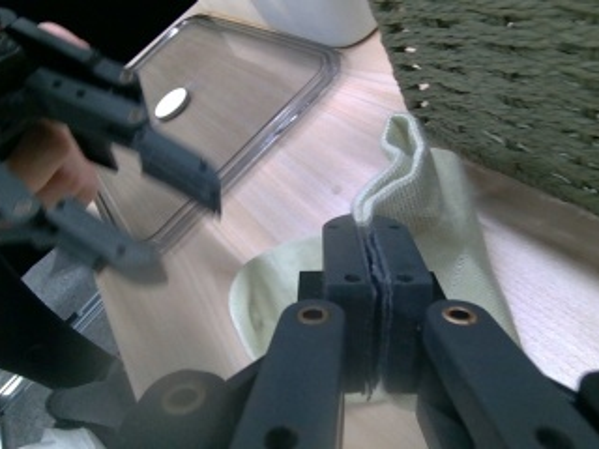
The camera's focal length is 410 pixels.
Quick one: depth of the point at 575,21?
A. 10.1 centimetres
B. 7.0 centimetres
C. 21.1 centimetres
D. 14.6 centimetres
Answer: A
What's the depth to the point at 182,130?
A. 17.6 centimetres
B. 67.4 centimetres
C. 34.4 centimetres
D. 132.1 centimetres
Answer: C
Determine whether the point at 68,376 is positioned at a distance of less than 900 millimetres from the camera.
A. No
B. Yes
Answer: B
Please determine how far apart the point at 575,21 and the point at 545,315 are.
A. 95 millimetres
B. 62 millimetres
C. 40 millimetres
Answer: A
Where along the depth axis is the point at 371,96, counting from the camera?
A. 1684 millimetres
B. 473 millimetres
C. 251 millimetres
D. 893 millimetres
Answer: C
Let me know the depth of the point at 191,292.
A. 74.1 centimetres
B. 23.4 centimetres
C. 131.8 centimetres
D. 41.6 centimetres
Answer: B
